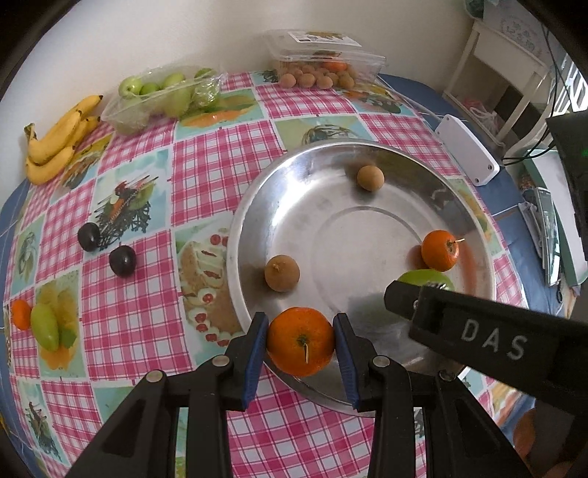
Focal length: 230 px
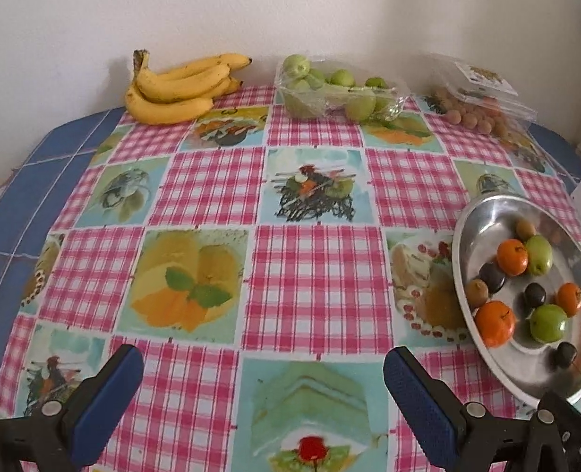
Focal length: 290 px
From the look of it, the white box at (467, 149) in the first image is 23.4 centimeters from the camera.
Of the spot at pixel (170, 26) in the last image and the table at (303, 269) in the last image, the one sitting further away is the spot at pixel (170, 26) in the last image.
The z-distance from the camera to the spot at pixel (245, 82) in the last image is 48.0 centimeters.
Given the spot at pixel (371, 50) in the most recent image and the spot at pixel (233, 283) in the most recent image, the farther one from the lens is the spot at pixel (371, 50) in the most recent image.
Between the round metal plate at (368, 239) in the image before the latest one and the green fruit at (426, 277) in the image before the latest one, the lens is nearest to the green fruit.
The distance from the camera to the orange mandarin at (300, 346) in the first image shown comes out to 10.4 centimeters.
